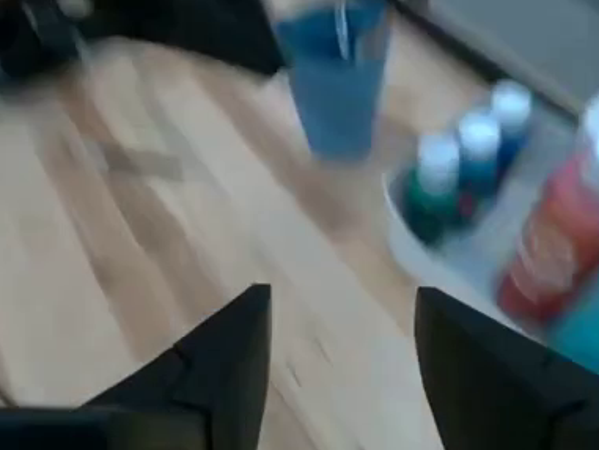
The left/right gap between the gripper fingers and the red bottle at <598, 200> measures 0.137 m right.
For the fingertips to be even with the red bottle at <598, 200>, the arm must advance 0.142 m.
